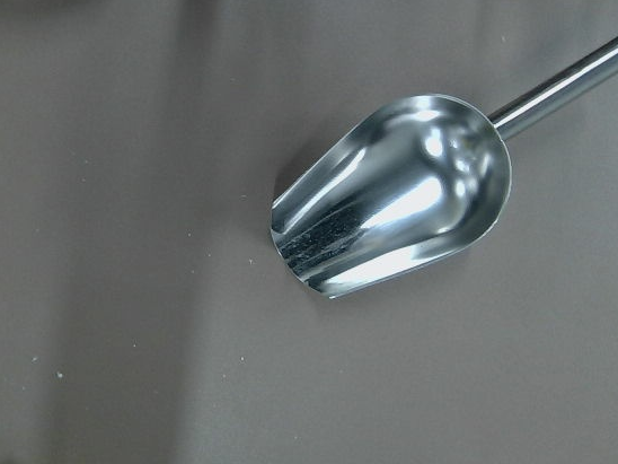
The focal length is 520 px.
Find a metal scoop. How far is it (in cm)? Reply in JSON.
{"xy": [402, 194], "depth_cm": 32.8}
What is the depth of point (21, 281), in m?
0.340
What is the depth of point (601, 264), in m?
0.346
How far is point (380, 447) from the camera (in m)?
0.341
